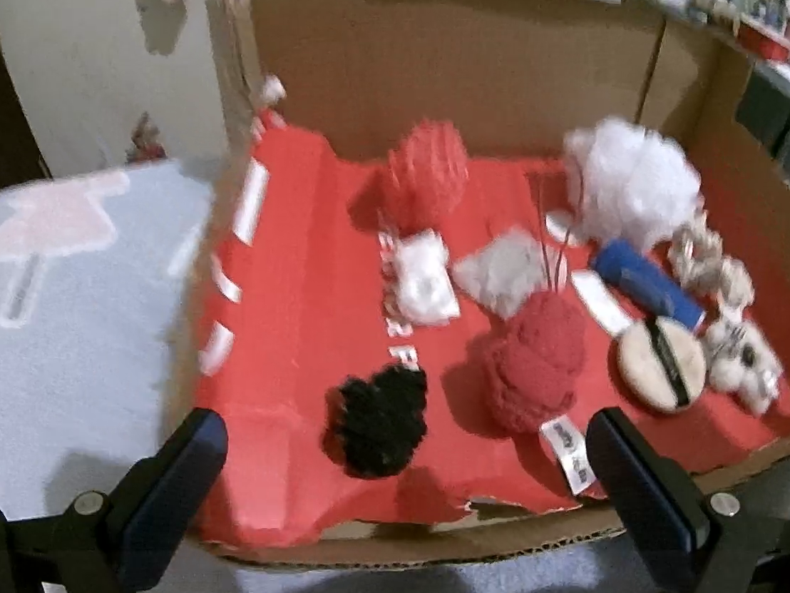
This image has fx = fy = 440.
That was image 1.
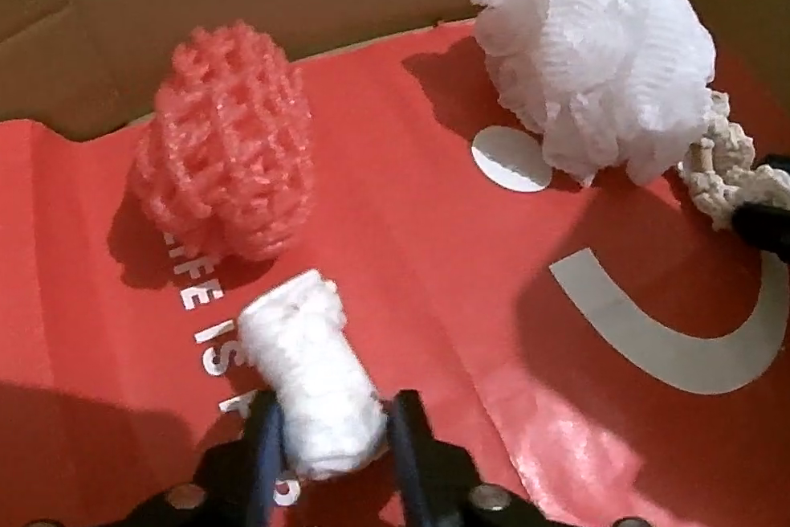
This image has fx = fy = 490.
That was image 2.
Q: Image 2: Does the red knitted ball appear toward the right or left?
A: left
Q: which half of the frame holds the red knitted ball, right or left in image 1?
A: right
